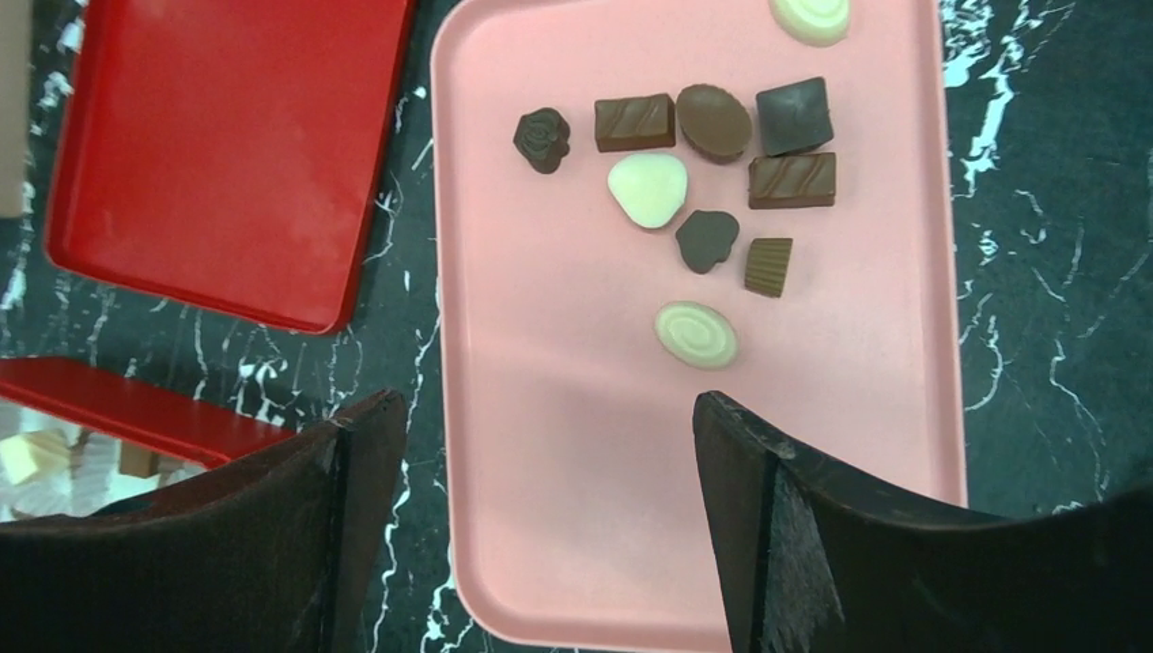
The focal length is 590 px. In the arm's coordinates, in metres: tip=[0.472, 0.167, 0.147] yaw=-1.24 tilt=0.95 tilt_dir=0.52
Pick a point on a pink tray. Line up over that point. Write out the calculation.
Pink tray: pixel (582, 551)
Going straight down, the gripper lands at: (626, 384)
Error right in the image ≈ -0.022 m
Error up in the image ≈ -0.078 m
Image right, in the arm's axes = (cos(yaw), sin(yaw)) = (cos(-1.24), sin(-1.24)) = (0.325, -0.946)
Image up, in the arm's axes = (-sin(yaw), cos(yaw)) = (0.946, 0.325)
Move = error right × image right + error up × image up = -0.022 × (0.325, -0.946) + (-0.078) × (0.946, 0.325) = (-0.081, -0.005) m
Target = tip + move = (0.472, 0.167) + (-0.081, -0.005) = (0.391, 0.162) m
Length of the move = √((-0.081)² + (-0.005)²) = 0.081 m
Lined up before moving (within 0.02 m)? 0.081 ≥ 0.02, so no
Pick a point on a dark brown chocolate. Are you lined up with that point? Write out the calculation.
Dark brown chocolate: pixel (790, 180)
Going straight down, the gripper lands at: (626, 384)
Error right in the image ≈ 0.073 m
Error up in the image ≈ 0.085 m
Image right, in the arm's axes = (cos(yaw), sin(yaw)) = (cos(-1.24), sin(-1.24)) = (0.325, -0.946)
Image up, in the arm's axes = (-sin(yaw), cos(yaw)) = (0.946, 0.325)
Move = error right × image right + error up × image up = 0.073 × (0.325, -0.946) + 0.085 × (0.946, 0.325) = (0.104, -0.041) m
Target = tip + move = (0.472, 0.167) + (0.104, -0.041) = (0.576, 0.126) m
Length of the move = √(0.104² + (-0.041)²) = 0.112 m
Lined up (within 0.02 m)? 0.112 ≥ 0.02, so no
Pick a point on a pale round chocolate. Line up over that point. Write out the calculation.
Pale round chocolate: pixel (714, 119)
Going straight down, the gripper lands at: (626, 384)
Error right in the image ≈ 0.041 m
Error up in the image ≈ 0.112 m
Image right, in the arm's axes = (cos(yaw), sin(yaw)) = (cos(-1.24), sin(-1.24)) = (0.325, -0.946)
Image up, in the arm's axes = (-sin(yaw), cos(yaw)) = (0.946, 0.325)
Move = error right × image right + error up × image up = 0.041 × (0.325, -0.946) + 0.112 × (0.946, 0.325) = (0.119, -0.002) m
Target = tip + move = (0.472, 0.167) + (0.119, -0.002) = (0.591, 0.165) m
Length of the move = √(0.119² + (-0.002)²) = 0.119 m
Lined up before moving (within 0.02 m)? 0.119 ≥ 0.02, so no
